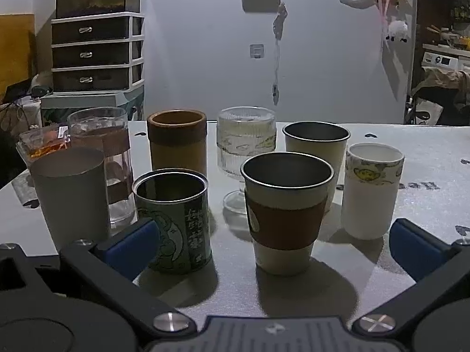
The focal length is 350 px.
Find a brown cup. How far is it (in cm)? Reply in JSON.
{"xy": [177, 142], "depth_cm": 39.2}
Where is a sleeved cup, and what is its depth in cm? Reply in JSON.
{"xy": [285, 212], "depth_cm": 29.3}
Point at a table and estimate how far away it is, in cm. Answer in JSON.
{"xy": [462, 173], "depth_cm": 57.5}
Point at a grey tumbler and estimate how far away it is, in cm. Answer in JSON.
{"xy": [72, 196], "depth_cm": 26.7}
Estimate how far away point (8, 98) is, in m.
1.077
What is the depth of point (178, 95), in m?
1.420
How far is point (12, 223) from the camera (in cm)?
35.7
